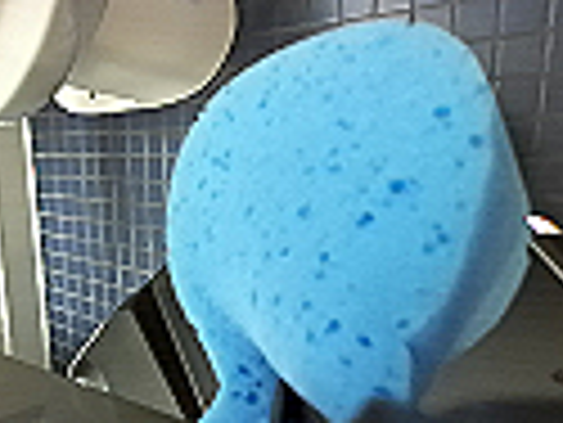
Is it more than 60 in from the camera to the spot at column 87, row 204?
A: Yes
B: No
B
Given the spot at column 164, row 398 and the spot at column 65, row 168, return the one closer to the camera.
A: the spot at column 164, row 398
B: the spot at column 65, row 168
A
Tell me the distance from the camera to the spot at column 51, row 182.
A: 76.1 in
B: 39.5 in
B
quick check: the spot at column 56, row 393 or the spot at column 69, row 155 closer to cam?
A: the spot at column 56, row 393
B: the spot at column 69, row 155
A
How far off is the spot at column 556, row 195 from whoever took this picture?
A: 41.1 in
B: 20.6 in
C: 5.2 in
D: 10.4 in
B
